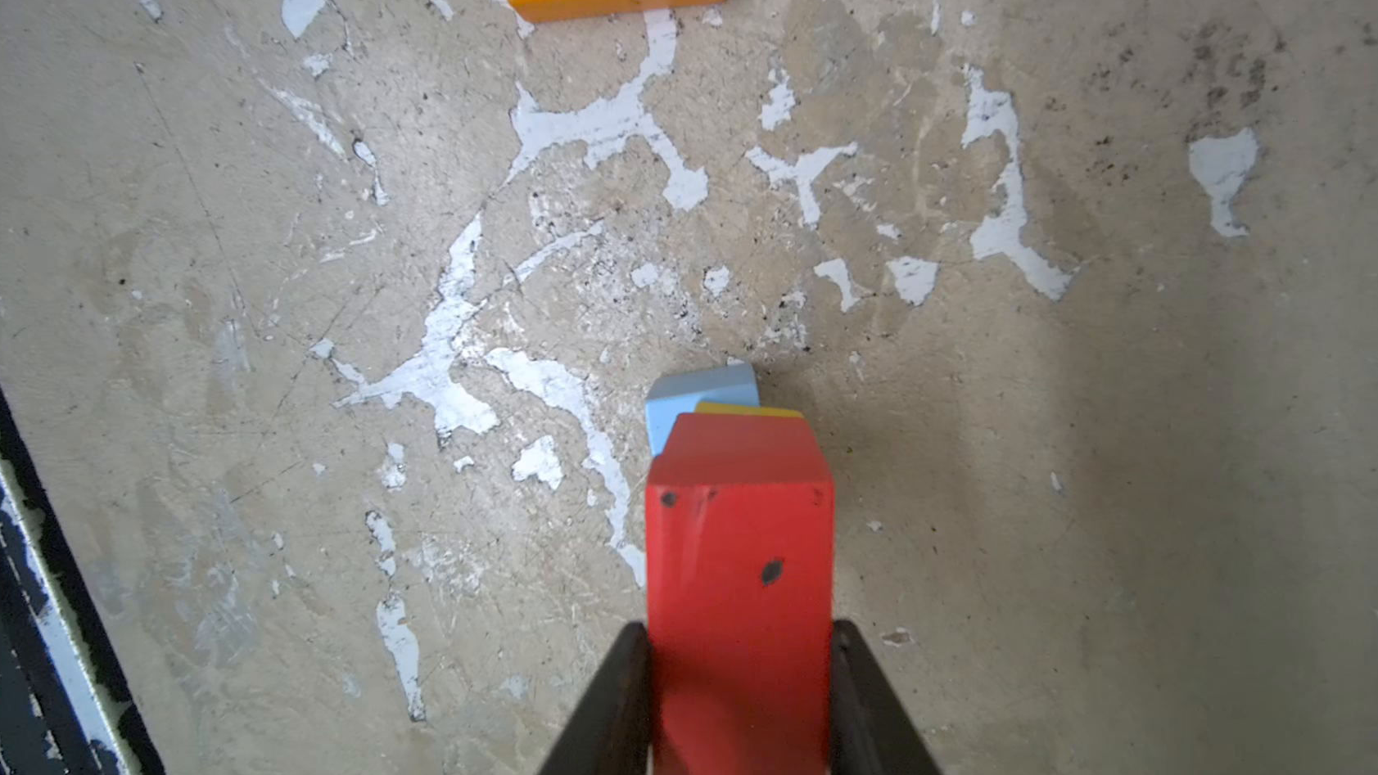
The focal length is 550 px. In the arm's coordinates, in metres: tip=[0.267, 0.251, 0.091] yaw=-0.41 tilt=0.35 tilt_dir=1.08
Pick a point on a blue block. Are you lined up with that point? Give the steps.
Blue block: at (697, 393)
Going straight down, the gripper lands at: (728, 656)
Error right in the picture ≈ -0.007 m
Error up in the picture ≈ 0.032 m
Picture right, in the arm's axes = (cos(yaw), sin(yaw)) = (cos(-0.41), sin(-0.41)) = (0.917, -0.399)
Picture up, in the arm's axes = (-sin(yaw), cos(yaw)) = (0.399, 0.917)
Move = error right × picture right + error up × picture up = -0.007 × (0.917, -0.399) + 0.032 × (0.399, 0.917) = (0.006, 0.032) m
New position = tip + move = (0.267, 0.251) + (0.006, 0.032) = (0.273, 0.283) m
Length of the move = √(0.006² + 0.032²) = 0.033 m
Lined up (within 0.02 m)? 0.033 ≥ 0.02, so no
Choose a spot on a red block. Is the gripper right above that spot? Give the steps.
Red block: at (740, 533)
Going straight down, the gripper lands at: (728, 656)
Error right in the picture ≈ 0.002 m
Error up in the picture ≈ 0.024 m
Picture right, in the arm's axes = (cos(yaw), sin(yaw)) = (cos(-0.41), sin(-0.41)) = (0.917, -0.399)
Picture up, in the arm's axes = (-sin(yaw), cos(yaw)) = (0.399, 0.917)
Move = error right × picture right + error up × picture up = 0.002 × (0.917, -0.399) + 0.024 × (0.399, 0.917) = (0.011, 0.021) m
New position = tip + move = (0.267, 0.251) + (0.011, 0.021) = (0.278, 0.272) m
Length of the move = √(0.011² + 0.021²) = 0.024 m
Lined up (within 0.02 m)? 0.024 ≥ 0.02, so no
